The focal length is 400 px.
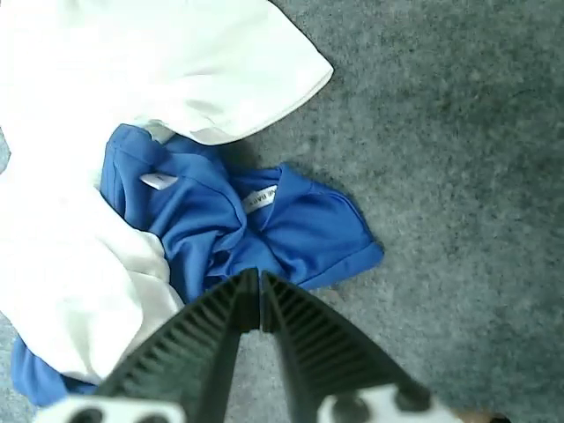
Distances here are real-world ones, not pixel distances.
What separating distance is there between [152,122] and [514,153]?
0.21m

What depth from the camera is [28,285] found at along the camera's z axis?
212 mm

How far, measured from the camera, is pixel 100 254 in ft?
0.71

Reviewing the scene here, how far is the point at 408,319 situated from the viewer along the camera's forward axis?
0.826 ft

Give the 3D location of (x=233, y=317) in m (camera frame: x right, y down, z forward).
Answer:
(-0.013, 0.029, 0.109)

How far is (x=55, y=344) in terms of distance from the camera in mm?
197

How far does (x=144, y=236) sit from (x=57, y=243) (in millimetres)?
46

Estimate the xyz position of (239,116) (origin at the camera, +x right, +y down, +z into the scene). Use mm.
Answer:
(-25, -57, 237)

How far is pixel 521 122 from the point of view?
0.23m

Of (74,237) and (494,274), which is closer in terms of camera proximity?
(74,237)

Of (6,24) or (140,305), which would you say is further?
(6,24)

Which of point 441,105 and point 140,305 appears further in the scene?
point 441,105

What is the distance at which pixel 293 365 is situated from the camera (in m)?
0.09

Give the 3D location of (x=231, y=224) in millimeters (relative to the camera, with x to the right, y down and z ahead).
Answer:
(-28, 7, 230)

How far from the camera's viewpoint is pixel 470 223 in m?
0.24

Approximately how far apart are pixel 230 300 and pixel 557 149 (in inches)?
8.50

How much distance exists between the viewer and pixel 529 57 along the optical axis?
0.23 metres

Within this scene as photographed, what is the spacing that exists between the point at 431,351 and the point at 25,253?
0.804ft

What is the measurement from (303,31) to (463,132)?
0.11m

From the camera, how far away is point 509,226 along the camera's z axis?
0.24m

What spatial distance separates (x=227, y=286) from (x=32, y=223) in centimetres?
15.9
